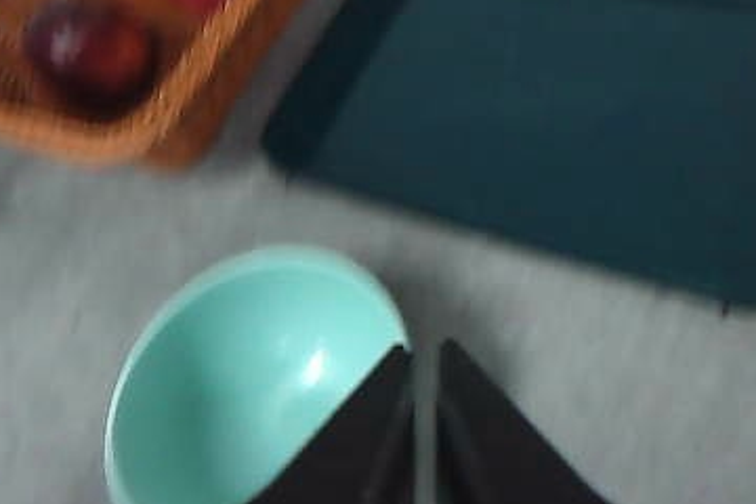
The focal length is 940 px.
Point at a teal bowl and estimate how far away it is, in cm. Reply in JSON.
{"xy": [261, 347], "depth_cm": 40.2}
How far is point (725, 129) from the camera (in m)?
0.41
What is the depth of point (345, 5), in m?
0.52
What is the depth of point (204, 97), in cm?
47.4
